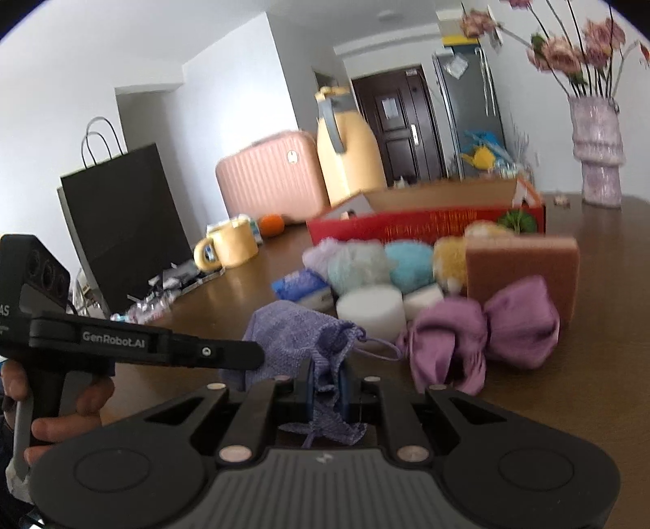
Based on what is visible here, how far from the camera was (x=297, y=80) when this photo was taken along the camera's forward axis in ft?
8.600

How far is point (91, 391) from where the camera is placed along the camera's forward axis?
13.3 cm

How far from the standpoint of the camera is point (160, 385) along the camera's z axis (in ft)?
0.891

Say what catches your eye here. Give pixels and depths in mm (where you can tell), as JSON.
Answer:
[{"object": "purple satin bag", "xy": [479, 337], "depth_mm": 170}, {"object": "pouch", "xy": [293, 334]}]

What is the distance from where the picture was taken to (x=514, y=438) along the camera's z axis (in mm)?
55

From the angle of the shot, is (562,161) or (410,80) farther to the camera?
(410,80)

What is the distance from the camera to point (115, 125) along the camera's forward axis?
2.085m

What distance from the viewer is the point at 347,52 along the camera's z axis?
3.531m

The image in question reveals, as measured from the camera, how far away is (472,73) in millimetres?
2102

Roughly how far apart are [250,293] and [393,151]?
184.25 inches

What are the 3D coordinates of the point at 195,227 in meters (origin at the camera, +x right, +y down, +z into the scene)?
(-1.796, -0.914, 3.801)

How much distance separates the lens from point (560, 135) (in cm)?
96.1

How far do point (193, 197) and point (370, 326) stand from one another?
13.037 ft

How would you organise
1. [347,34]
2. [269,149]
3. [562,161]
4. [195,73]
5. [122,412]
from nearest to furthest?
[122,412]
[269,149]
[562,161]
[195,73]
[347,34]

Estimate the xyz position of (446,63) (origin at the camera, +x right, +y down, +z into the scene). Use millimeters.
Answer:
(1183, -2274, 2159)

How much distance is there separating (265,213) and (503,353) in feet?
2.325

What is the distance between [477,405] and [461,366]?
0.117 metres

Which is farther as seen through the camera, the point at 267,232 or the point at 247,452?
the point at 267,232
